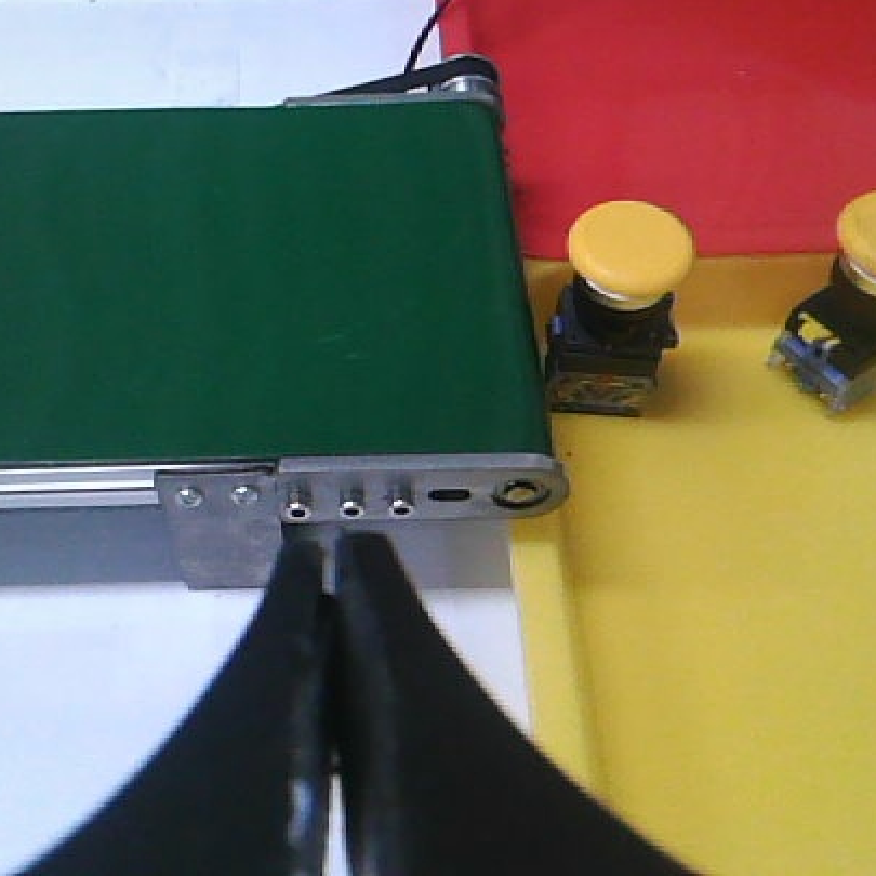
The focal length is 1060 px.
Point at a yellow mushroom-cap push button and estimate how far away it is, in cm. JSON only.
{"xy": [630, 249], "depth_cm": 32.6}
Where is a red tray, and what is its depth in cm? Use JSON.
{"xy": [740, 52], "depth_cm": 50.6}
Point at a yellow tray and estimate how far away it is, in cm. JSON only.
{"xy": [775, 589], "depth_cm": 33.6}
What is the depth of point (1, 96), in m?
0.505
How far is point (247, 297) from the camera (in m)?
0.329
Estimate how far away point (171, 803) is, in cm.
6.8
